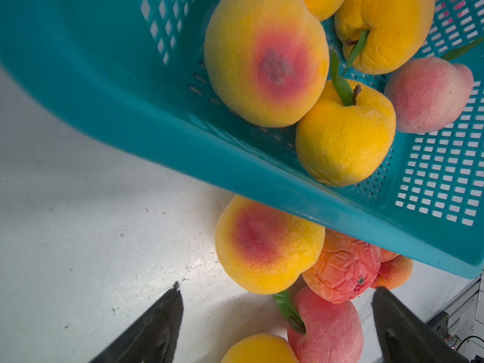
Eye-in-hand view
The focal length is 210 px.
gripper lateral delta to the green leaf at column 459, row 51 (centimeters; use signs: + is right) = +22
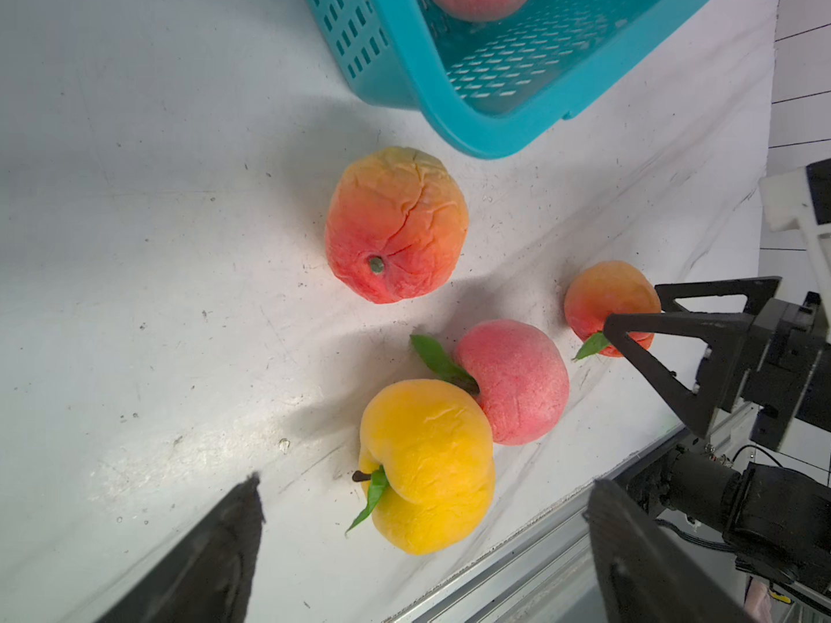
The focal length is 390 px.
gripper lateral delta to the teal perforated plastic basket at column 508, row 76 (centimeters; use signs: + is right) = +4
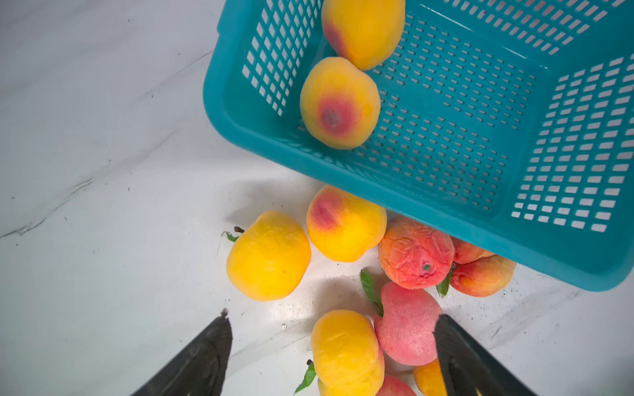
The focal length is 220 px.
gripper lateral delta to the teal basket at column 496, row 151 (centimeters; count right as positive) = +20
